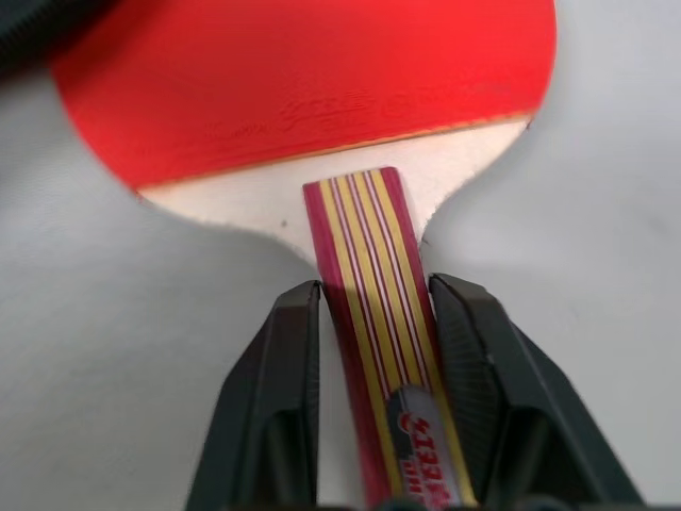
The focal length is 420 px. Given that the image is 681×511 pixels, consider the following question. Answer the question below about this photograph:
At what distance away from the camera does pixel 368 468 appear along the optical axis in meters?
0.085

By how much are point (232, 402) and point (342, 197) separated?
5.6cm

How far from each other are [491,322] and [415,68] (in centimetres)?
7.7

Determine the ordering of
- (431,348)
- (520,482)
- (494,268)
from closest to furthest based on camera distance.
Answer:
(520,482), (431,348), (494,268)

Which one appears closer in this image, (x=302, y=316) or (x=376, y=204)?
(x=302, y=316)

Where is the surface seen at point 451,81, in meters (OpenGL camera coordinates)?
(0.032, 0.048, -0.116)

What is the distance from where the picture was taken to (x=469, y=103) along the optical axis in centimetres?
11.5

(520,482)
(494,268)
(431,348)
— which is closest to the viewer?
(520,482)

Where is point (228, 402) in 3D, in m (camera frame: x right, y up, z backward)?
(-0.016, -0.022, -0.063)

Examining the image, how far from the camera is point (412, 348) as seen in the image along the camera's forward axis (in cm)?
8.8

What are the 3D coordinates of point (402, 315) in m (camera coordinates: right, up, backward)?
(0.014, -0.013, -0.090)

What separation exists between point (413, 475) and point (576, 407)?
0.118 ft

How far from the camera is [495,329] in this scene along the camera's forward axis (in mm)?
70

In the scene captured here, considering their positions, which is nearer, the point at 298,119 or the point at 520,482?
the point at 520,482

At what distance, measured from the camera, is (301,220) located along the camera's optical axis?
0.342 ft

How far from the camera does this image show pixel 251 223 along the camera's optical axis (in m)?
0.104

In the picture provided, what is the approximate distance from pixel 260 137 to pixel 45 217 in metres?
0.059

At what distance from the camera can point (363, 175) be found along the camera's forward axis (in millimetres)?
105

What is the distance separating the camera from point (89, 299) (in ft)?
0.342

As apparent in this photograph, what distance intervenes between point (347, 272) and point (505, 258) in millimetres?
55

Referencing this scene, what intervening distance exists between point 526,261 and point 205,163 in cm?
9.3

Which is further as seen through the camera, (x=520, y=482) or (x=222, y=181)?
(x=222, y=181)

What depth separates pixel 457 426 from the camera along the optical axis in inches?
2.88
